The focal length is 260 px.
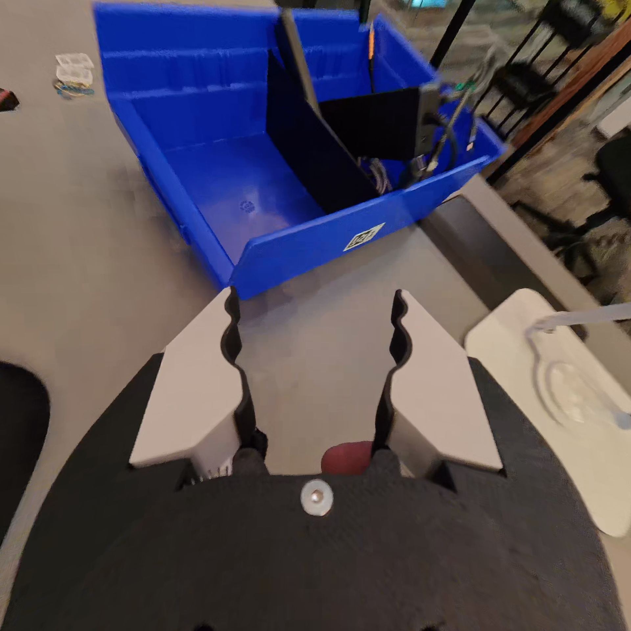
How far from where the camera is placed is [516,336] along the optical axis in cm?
30.7

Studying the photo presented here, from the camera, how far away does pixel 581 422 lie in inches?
10.92

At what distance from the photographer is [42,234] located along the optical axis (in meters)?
0.215

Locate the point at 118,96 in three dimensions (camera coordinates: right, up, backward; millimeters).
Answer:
(-162, 180, -217)

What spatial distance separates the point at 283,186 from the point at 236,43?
0.397 feet

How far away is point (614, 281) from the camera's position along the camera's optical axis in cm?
173.9

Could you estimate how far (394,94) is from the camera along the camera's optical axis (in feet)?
0.659

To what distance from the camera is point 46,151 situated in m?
0.242

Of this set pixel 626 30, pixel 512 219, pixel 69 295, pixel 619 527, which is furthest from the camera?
pixel 626 30

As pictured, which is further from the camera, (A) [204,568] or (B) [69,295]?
(B) [69,295]

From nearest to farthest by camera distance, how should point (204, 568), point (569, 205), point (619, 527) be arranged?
point (204, 568), point (619, 527), point (569, 205)

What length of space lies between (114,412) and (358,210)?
0.550ft

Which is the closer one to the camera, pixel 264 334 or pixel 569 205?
pixel 264 334

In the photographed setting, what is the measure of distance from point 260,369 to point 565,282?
0.441 m

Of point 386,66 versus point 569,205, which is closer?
point 386,66

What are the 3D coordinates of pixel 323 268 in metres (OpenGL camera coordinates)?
(0.008, 0.049, -0.276)

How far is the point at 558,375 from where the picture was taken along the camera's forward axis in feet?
0.956

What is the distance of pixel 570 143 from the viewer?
2.340m

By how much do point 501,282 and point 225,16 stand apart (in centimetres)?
39.4

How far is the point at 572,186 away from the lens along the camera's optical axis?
2.060m

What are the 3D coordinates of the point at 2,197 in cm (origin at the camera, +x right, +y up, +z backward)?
(-25.6, 9.6, -21.6)

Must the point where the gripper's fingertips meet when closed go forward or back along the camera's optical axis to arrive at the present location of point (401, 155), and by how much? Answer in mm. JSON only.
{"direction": "forward", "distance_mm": 66}

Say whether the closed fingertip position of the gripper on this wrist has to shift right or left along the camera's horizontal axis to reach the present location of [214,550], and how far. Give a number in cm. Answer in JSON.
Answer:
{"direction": "left", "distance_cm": 1.7}

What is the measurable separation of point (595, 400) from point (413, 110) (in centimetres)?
35.8

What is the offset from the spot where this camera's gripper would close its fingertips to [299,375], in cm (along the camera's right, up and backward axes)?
(-1.4, -6.7, -7.6)

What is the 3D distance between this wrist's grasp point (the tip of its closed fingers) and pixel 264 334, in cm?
9.8

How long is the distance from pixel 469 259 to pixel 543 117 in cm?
239.0
